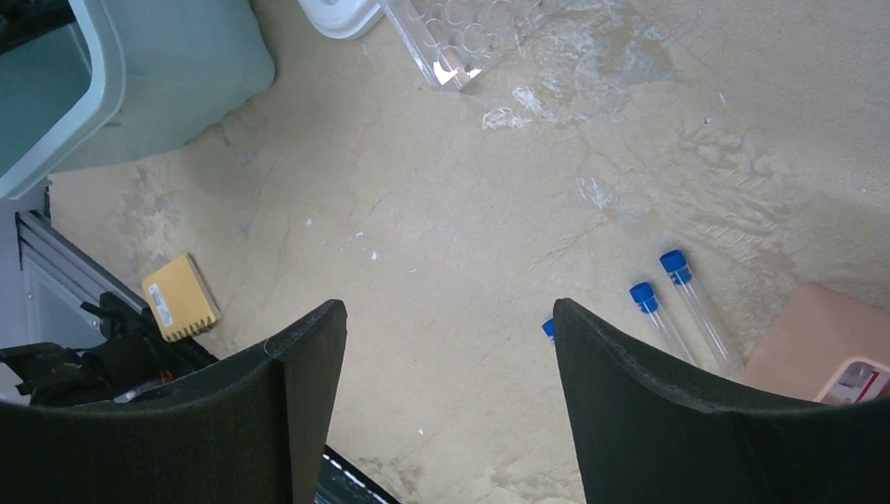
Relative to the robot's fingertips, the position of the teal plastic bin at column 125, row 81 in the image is higher.
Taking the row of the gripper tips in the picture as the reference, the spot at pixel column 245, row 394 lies below it.
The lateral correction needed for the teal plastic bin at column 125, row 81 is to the left.
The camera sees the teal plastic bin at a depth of 244 mm.
